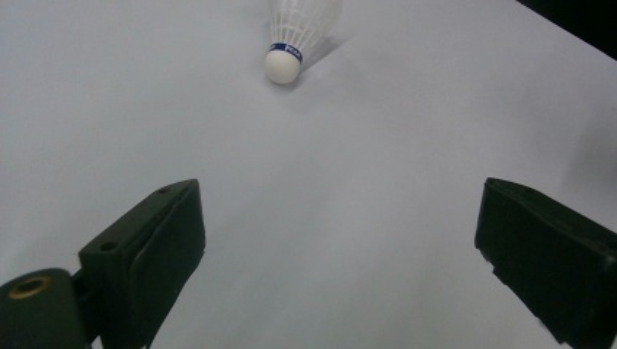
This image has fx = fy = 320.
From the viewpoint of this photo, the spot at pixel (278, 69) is 0.224m away.
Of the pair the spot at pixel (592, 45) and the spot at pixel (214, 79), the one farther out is the spot at pixel (592, 45).
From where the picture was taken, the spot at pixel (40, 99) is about 0.197m away.
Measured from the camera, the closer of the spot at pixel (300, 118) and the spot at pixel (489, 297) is the spot at pixel (489, 297).
